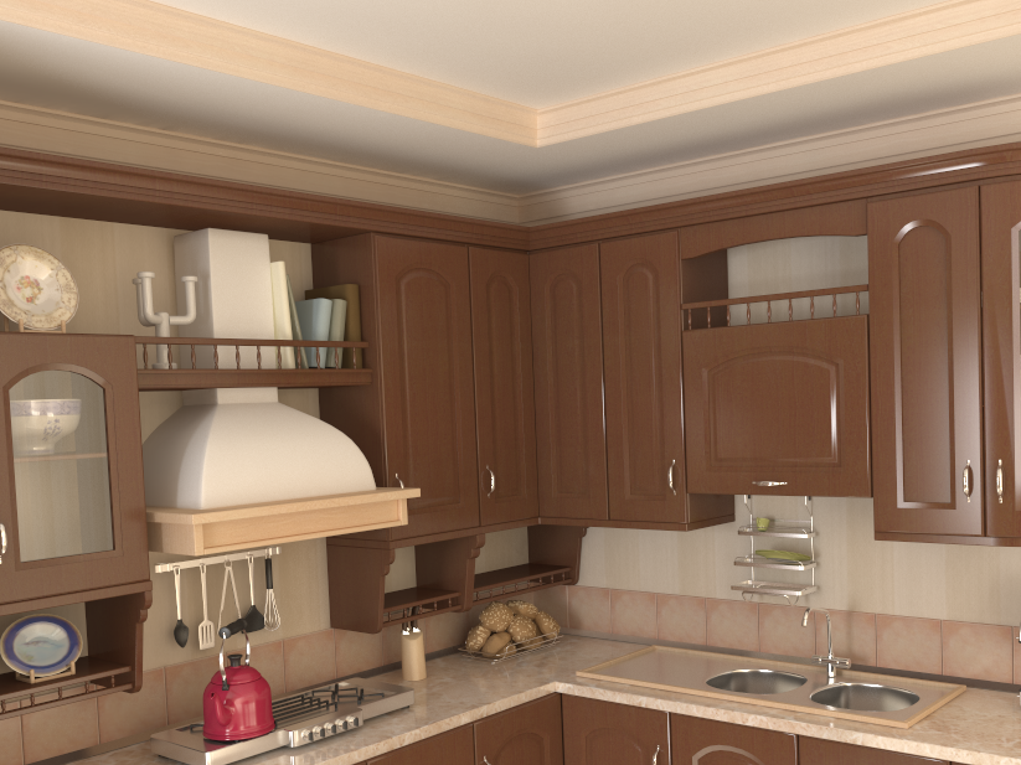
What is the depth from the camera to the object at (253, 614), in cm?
326.3
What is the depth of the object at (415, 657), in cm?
361.5
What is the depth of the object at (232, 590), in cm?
318.9
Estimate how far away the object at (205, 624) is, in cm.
313.2
